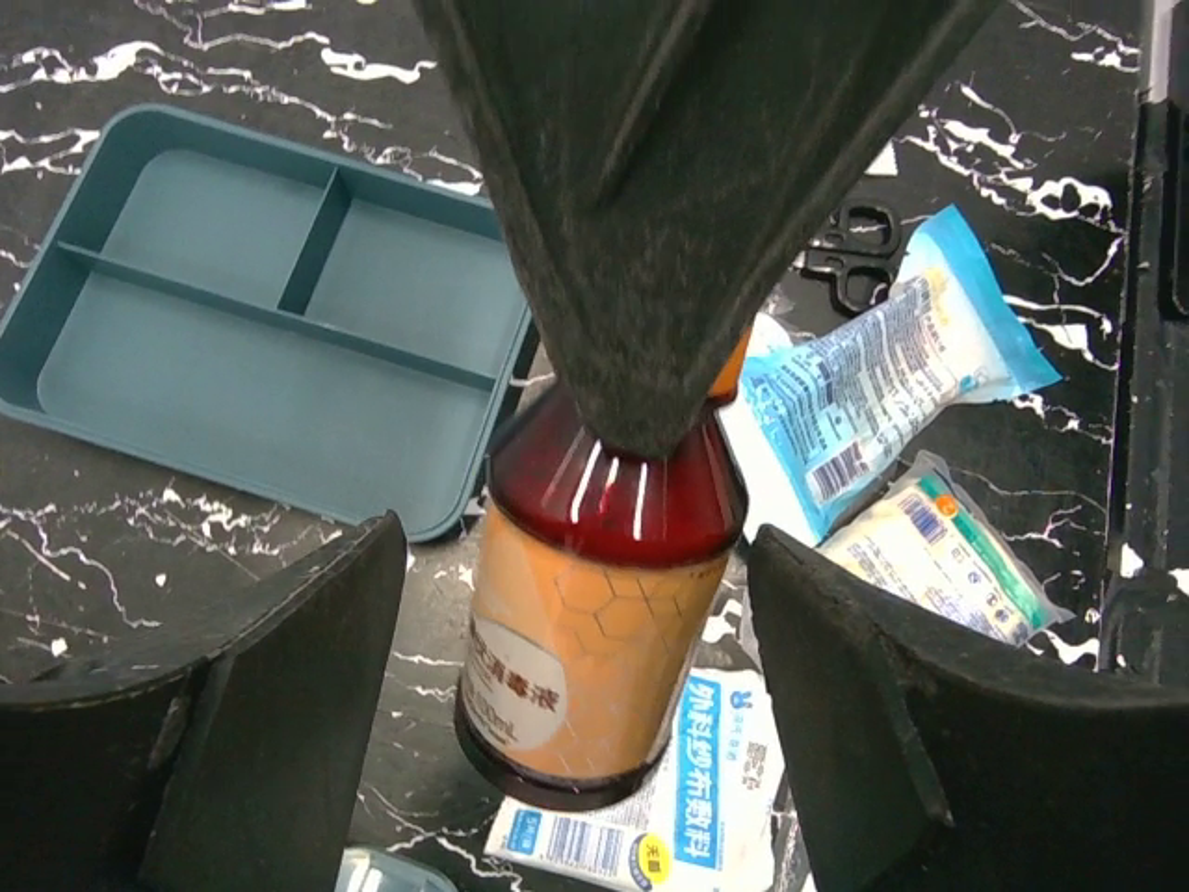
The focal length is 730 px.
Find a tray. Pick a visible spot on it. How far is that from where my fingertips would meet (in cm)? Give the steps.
Where the fingertips would meet: at (572, 544), depth ≈ 14.9 cm
Tray: at (290, 324), depth ≈ 32.8 cm
Ahead = object depth − fingertip depth = 32.8 − 14.9 = 17.9 cm
Right of the fingertips ≈ -13.0 cm
Down from the fingertips ≈ -7.6 cm
Straight-line distance = √(ahead² + right² + down²) = √(17.9² + (-13.0)² + (-7.6)²) = 23.4 cm
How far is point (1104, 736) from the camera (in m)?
0.048
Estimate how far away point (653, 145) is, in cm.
7.7
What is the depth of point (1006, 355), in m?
0.327
